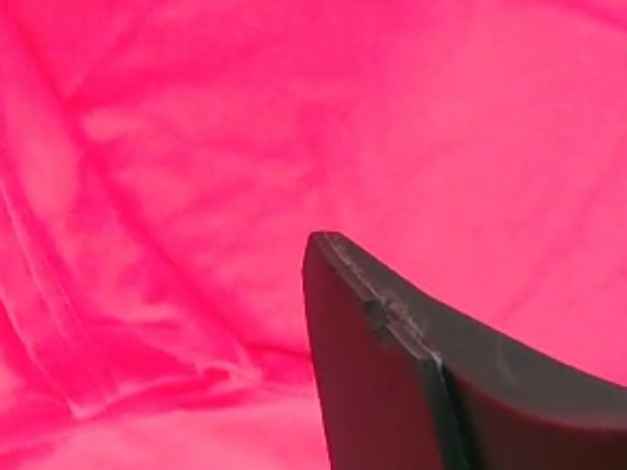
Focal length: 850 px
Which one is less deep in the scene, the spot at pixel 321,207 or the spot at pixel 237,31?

the spot at pixel 237,31

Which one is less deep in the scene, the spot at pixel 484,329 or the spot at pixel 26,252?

the spot at pixel 484,329

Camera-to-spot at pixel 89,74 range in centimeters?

26.1 centimetres

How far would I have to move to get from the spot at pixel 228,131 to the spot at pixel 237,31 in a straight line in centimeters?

3.6 centimetres

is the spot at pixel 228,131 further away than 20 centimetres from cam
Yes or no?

yes

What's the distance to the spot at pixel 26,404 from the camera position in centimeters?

29.3 centimetres

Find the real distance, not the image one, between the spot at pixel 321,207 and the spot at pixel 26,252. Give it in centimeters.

11.8 centimetres

